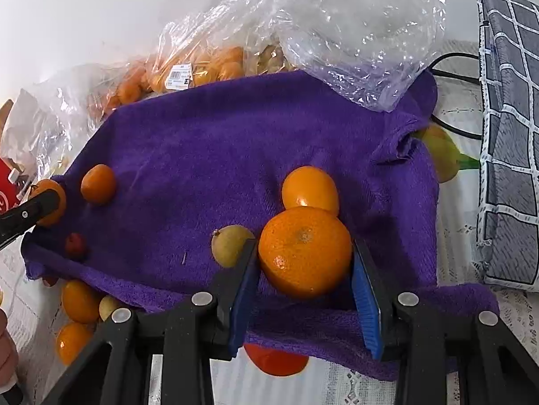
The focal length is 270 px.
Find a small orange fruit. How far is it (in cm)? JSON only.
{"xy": [305, 245], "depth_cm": 10.1}
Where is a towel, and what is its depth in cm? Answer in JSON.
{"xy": [199, 160], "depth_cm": 22.8}
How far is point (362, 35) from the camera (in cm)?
21.5
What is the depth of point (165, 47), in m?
0.347
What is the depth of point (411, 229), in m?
0.122
